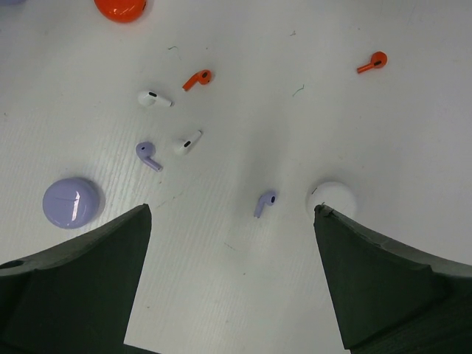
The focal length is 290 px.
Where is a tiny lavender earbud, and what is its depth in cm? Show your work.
Pixel: (268, 198)
Endpoints: (254, 212), (275, 192)
Span in pixels = √((275 − 254)² + (212 − 192)²) = 29 px
Actual span ≈ 3.0 cm
Distance = focal length × actual span / span in pixels = 290 × 3.0 / 29 = 30.0 cm
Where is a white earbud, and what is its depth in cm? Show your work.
Pixel: (182, 145)
Endpoints: (174, 150), (197, 139)
Span in pixels = √((197 − 174)² + (150 − 139)²) = 25 px
Actual span ≈ 2.6 cm
Distance = focal length × actual span / span in pixels = 290 × 2.6 / 25 = 30.2 cm
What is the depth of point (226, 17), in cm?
29.2
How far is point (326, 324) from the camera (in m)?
0.310
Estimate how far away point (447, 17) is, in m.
0.307
